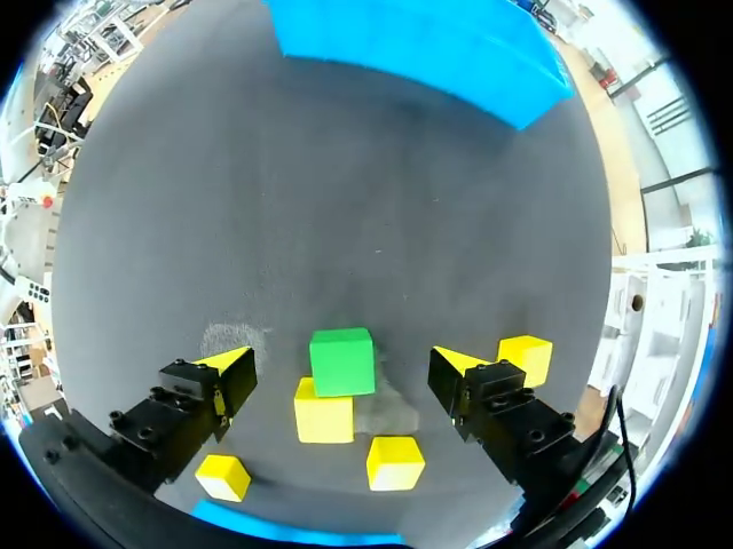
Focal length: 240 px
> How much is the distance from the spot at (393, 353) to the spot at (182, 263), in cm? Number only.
14.9
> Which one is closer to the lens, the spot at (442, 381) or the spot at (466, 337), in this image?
spot at (442, 381)
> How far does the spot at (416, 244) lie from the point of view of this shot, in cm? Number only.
13.6
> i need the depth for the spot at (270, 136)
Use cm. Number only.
13.9
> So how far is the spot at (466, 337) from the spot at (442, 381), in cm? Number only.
5.3
